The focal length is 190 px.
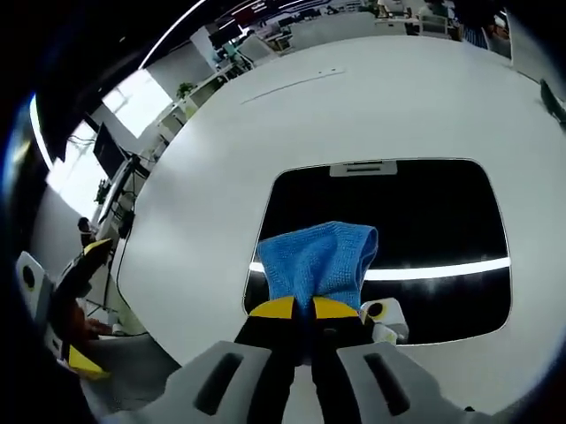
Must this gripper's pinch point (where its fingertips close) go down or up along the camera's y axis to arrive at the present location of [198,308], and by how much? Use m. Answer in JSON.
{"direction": "down", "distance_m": 0.053}

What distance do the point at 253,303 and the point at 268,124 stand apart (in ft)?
0.924

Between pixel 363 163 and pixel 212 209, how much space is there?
0.202 meters

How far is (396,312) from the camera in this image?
0.102m

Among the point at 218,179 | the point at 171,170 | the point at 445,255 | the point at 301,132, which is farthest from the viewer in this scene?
the point at 171,170

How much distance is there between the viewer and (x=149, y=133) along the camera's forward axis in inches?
138.98

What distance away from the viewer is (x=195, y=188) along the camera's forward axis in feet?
0.978

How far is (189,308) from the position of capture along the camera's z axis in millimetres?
180

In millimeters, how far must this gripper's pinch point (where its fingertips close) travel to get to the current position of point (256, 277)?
59

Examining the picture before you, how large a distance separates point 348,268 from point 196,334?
185mm

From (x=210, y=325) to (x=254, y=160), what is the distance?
0.225m

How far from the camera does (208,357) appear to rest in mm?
48

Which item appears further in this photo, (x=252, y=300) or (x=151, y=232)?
(x=151, y=232)

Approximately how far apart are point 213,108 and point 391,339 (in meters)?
0.790

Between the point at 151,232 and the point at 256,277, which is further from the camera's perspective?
the point at 151,232

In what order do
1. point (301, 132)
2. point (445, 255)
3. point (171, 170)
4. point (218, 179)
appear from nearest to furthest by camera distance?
point (445, 255) → point (301, 132) → point (218, 179) → point (171, 170)

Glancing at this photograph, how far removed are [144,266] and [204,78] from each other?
18.304ft

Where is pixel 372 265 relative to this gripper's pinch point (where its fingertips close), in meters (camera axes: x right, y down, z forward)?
(0.048, -0.017, 0.002)

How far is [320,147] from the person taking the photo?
0.218 m

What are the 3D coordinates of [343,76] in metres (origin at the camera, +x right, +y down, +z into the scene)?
(0.106, -0.299, 0.309)

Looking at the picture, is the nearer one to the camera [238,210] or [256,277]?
[256,277]

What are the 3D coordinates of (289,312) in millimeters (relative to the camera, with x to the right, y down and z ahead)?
(-2, 50, 87)

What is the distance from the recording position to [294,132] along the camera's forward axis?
255 millimetres

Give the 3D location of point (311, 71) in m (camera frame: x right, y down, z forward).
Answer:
(0.046, -0.379, 0.385)

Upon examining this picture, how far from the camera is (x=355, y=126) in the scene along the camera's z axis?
0.215m

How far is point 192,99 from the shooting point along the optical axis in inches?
121.05

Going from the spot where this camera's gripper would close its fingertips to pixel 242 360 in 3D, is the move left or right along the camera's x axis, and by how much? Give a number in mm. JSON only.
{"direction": "left", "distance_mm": 30}
